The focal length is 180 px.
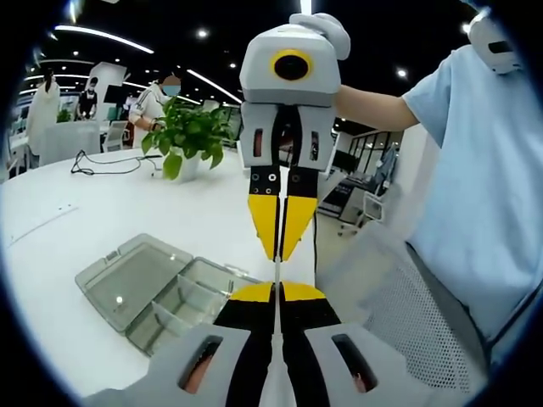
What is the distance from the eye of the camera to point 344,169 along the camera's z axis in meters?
3.267

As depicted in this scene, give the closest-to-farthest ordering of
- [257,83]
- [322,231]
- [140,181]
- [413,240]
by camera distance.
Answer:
1. [257,83]
2. [413,240]
3. [140,181]
4. [322,231]

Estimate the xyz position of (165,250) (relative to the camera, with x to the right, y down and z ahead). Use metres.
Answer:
(-0.172, 0.075, 0.233)

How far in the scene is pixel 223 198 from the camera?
1.874 ft

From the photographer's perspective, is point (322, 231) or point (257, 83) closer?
point (257, 83)

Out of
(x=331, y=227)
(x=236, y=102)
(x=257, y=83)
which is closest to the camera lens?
(x=257, y=83)

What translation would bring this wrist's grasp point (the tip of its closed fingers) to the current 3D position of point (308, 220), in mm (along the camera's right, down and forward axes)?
(19, -46, 4)

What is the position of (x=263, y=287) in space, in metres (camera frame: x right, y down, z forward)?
(-0.007, 0.050, 0.097)

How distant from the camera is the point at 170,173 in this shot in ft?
1.734

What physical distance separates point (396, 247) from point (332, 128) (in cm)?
21.3

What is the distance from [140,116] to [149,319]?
5.012 ft

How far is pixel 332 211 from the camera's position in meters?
2.975

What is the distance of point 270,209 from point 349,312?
0.816 feet

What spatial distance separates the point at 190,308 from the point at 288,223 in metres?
0.186

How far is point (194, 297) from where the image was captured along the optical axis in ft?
0.669

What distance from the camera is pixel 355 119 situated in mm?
262

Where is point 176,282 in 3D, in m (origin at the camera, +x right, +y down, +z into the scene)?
(-0.122, 0.099, 0.178)

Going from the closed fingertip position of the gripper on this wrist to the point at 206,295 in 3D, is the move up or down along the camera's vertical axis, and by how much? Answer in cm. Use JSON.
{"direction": "down", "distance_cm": 7.3}

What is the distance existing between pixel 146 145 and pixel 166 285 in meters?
0.514

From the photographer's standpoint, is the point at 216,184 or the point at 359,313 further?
the point at 216,184

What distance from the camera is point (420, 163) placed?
1.626 metres

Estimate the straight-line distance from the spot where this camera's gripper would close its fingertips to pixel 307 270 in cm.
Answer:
25.1

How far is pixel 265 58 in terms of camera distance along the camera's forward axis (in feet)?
0.290

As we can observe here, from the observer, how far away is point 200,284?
9.05 inches

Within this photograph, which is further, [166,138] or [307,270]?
[166,138]

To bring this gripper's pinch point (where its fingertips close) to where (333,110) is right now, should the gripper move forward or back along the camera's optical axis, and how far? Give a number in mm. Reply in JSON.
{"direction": "forward", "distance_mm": 19}

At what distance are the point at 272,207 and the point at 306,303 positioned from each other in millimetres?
67
